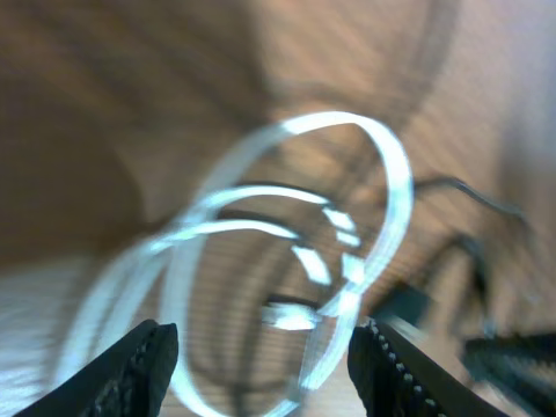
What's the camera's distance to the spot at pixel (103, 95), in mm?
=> 102
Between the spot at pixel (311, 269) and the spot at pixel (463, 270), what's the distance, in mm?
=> 173
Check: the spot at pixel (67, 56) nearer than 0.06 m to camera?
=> no
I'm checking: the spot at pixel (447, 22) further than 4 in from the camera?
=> yes
